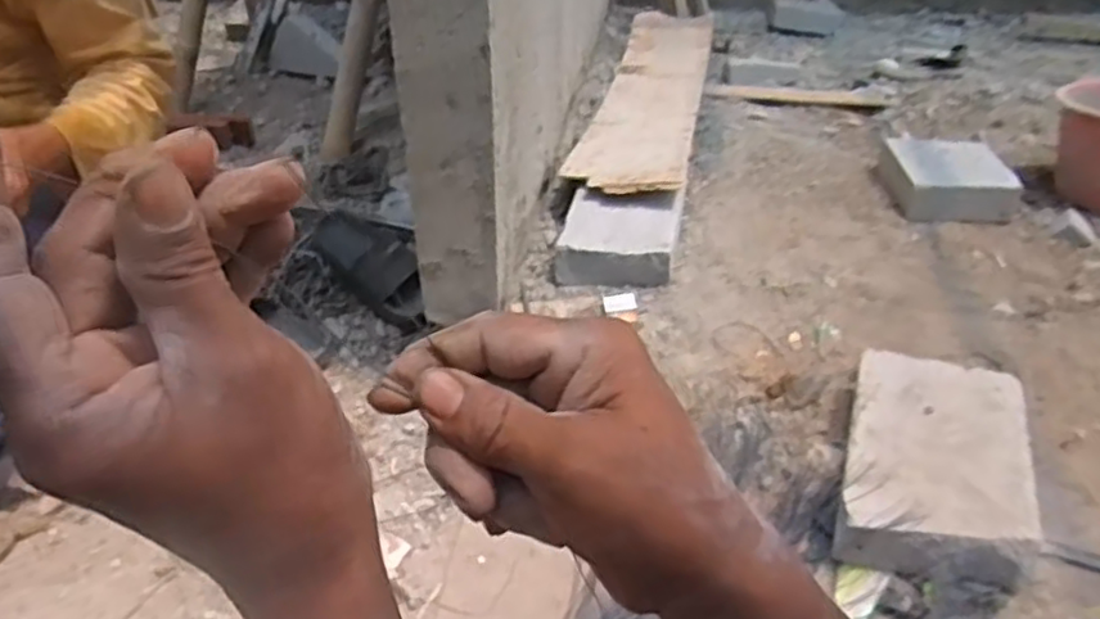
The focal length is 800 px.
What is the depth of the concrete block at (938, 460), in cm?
97.8
